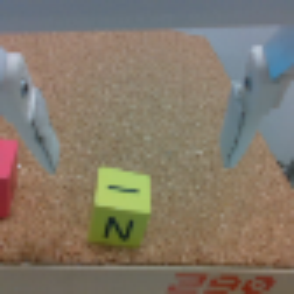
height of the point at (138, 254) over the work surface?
0.0 centimetres

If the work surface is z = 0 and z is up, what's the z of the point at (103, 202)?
3.4 centimetres

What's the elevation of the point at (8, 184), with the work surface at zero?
2.8 centimetres

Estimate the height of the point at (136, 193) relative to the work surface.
3.4 centimetres

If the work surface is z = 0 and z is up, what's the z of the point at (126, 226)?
1.9 centimetres

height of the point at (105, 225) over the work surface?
1.7 centimetres

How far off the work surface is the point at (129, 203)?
3.4 centimetres

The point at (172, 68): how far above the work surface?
0.0 centimetres

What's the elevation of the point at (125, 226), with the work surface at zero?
1.9 centimetres

